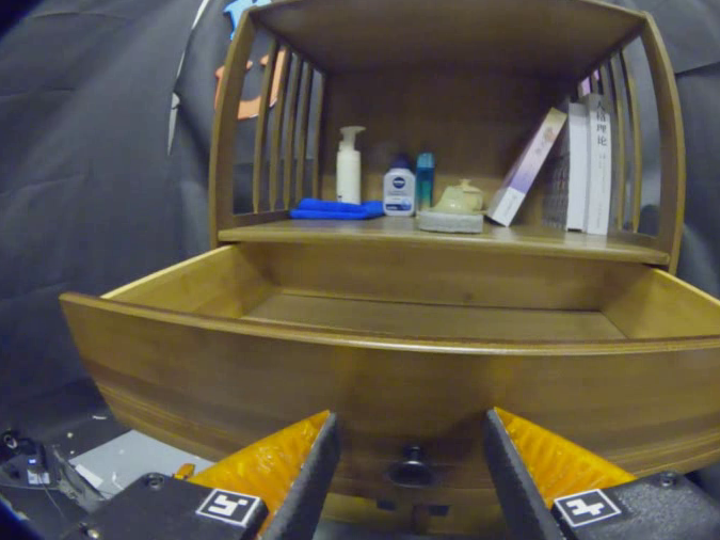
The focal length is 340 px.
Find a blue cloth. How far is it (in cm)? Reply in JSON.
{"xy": [334, 210], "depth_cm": 55.4}
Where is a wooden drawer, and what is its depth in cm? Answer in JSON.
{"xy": [424, 381], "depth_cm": 13.1}
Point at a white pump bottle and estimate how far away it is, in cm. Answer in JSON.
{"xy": [350, 165], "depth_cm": 60.1}
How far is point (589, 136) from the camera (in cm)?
44.8
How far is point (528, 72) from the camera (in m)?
0.533
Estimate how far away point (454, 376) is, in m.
0.130
